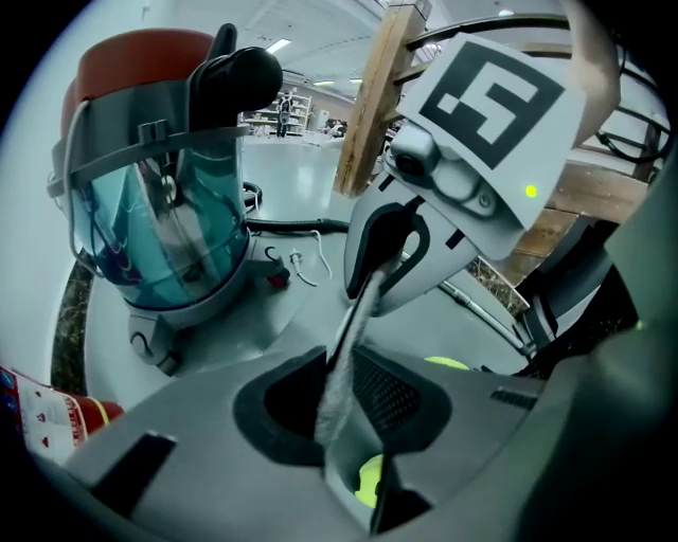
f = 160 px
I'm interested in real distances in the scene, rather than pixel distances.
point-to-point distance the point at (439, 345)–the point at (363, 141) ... 93 cm
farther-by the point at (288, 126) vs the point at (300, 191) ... 364 cm
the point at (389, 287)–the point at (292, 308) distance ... 29 cm
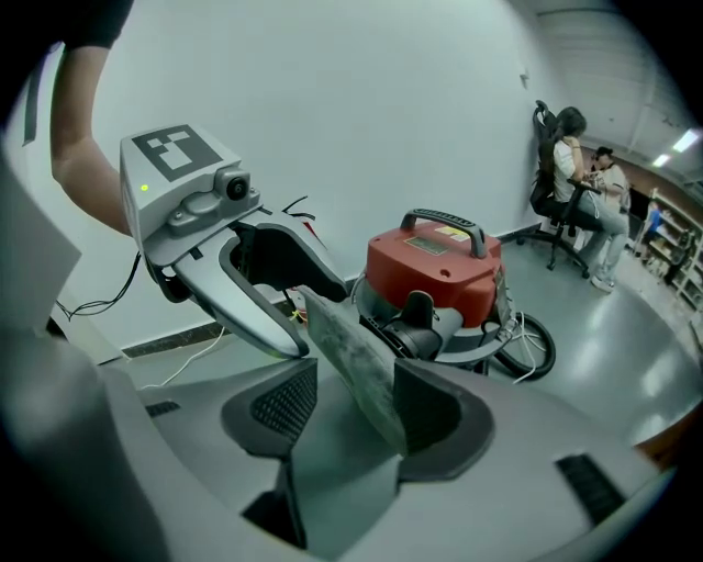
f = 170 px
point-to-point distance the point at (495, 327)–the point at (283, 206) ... 61 cm
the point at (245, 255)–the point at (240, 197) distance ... 5 cm
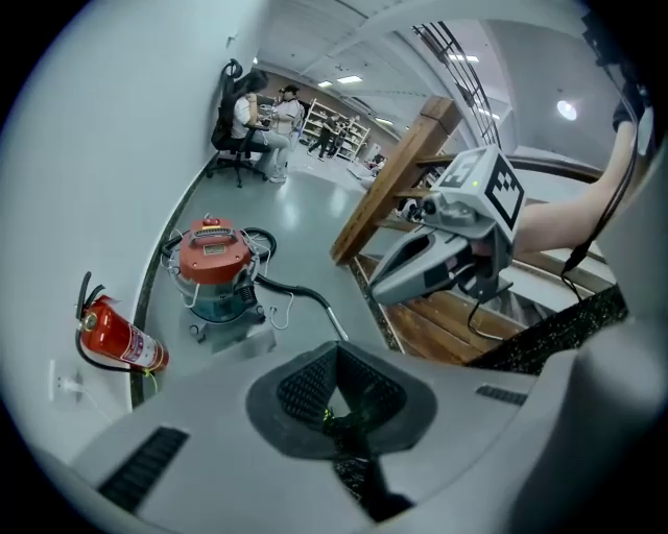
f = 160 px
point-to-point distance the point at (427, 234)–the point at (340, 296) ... 95 cm
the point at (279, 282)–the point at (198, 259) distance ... 60 cm
